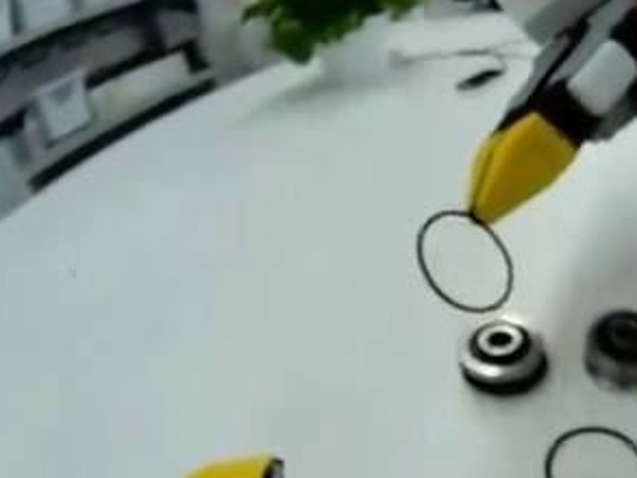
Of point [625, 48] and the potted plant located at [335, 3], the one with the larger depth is the potted plant located at [335, 3].
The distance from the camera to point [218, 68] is 228 centimeters.
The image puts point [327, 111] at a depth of 72 centimeters.
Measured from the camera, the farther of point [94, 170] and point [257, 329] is point [94, 170].
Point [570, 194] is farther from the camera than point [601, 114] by 17 centimeters.
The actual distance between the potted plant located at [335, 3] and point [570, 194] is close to 60 centimeters.
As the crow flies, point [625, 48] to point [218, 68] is 236 centimeters.
